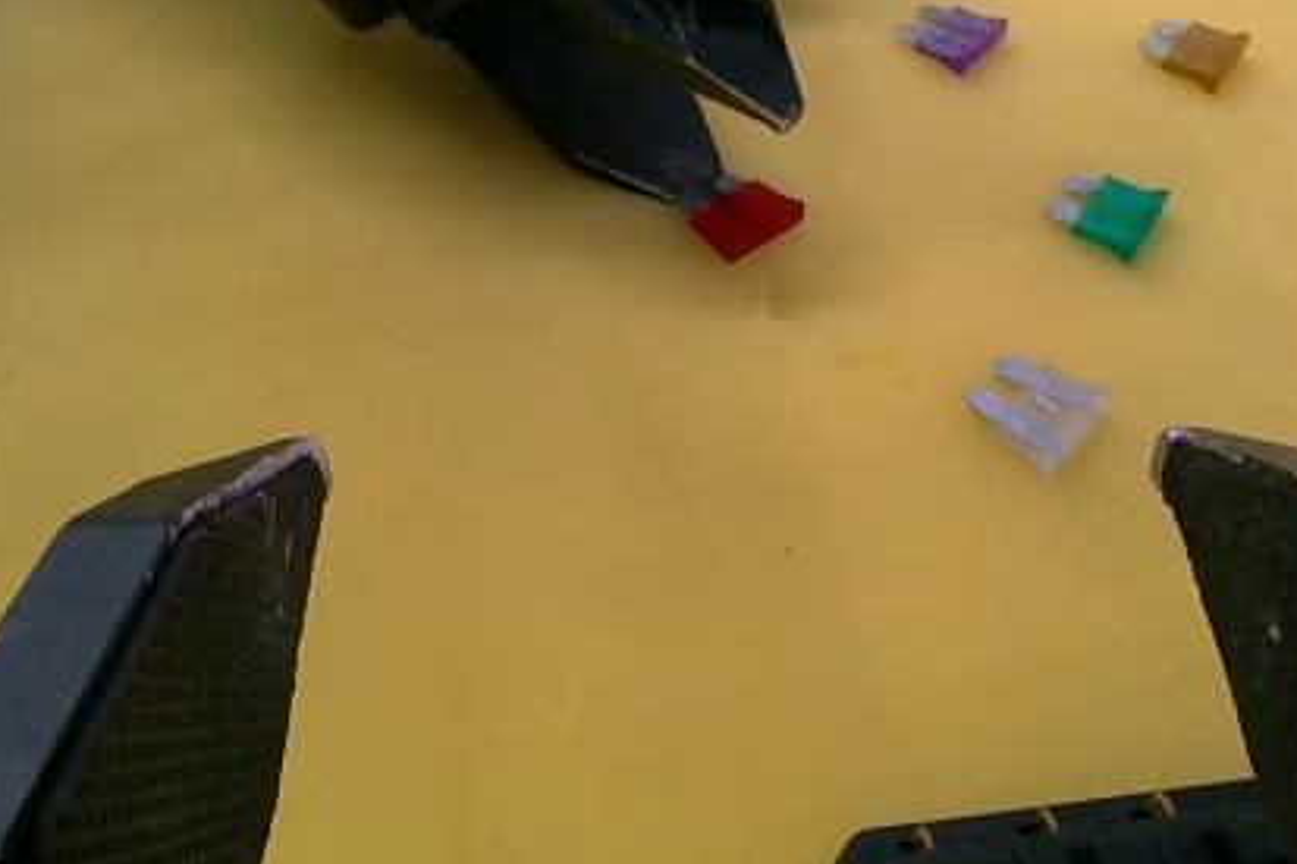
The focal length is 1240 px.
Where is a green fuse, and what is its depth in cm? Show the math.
Position in the image: (1119, 212)
Edges: (1066, 183), (1152, 229)
Apparent span = √((1152 − 1066)² + (229 − 183)²) = 98 px
True span ≈ 1.8 cm
Depth = focal length × true span ÷ apparent span = 1240 × 1.8 ÷ 98 = 22.8 cm
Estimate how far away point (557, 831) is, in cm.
15.1
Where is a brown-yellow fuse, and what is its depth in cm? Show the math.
Position in the image: (1188, 48)
Edges: (1157, 27), (1233, 65)
Apparent span = √((1233 − 1157)² + (65 − 27)²) = 85 px
True span ≈ 1.7 cm
Depth = focal length × true span ÷ apparent span = 1240 × 1.7 ÷ 85 = 24.8 cm
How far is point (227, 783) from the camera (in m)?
0.079
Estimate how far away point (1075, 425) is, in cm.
19.5
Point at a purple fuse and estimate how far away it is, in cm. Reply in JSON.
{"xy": [953, 32], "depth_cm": 25.5}
